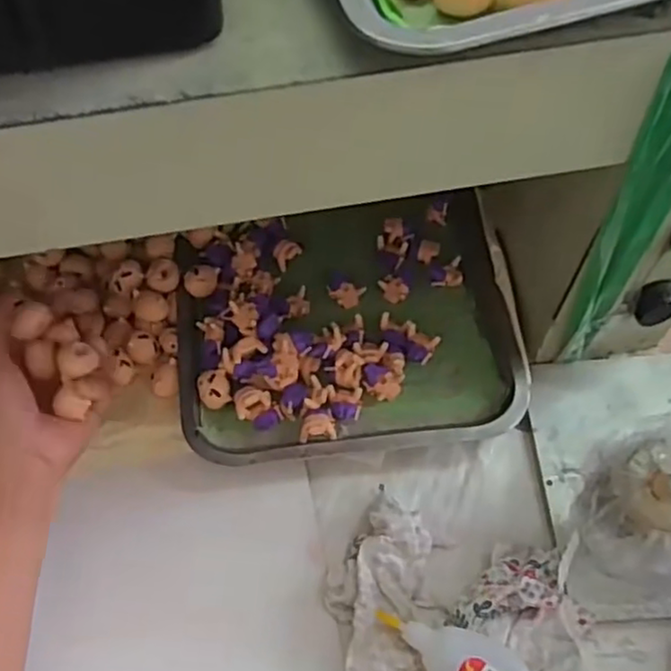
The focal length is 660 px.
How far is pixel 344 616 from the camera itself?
1.414 ft

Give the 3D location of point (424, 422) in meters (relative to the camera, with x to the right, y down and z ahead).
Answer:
(0.067, 0.073, 0.506)

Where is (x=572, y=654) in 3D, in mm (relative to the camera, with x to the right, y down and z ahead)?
(153, 210, 404)

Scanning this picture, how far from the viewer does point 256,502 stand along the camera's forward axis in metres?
0.480

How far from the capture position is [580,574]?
44.8cm

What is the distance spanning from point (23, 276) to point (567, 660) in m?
0.517

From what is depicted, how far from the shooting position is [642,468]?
0.438 metres

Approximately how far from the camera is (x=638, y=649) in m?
0.422

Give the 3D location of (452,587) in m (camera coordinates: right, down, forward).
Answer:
(0.082, 0.182, 0.444)

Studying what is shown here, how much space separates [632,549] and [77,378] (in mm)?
391

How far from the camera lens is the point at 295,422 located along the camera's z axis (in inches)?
19.72

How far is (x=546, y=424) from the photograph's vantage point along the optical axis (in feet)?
1.664

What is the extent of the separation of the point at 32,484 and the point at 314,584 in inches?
7.99

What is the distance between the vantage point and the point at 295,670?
1.369ft

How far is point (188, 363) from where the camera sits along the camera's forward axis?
515 mm
